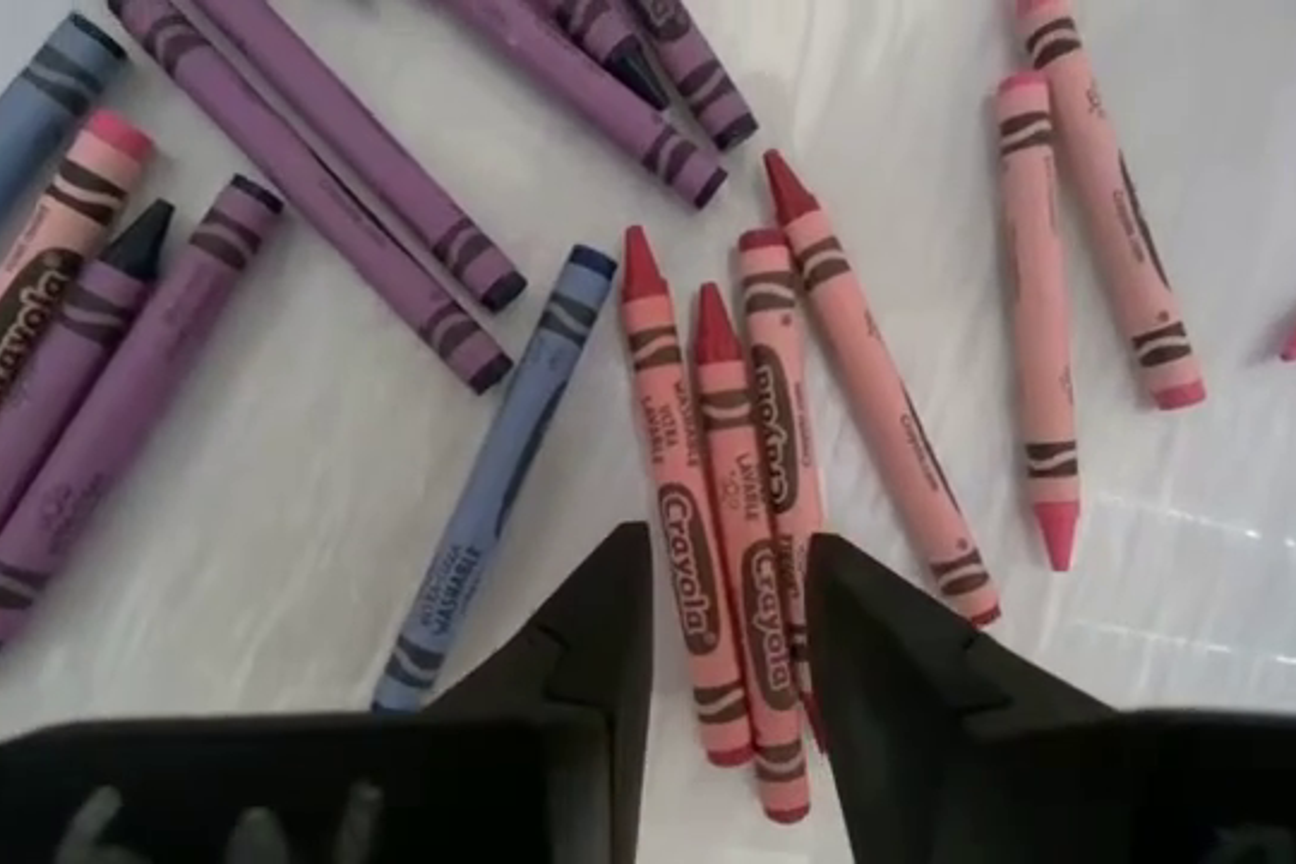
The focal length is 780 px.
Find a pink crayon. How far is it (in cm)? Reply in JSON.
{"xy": [771, 279], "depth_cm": 14.0}
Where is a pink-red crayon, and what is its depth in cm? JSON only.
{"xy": [1042, 332], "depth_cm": 14.8}
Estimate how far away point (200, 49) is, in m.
0.13
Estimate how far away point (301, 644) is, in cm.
12.9
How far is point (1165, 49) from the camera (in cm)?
16.0
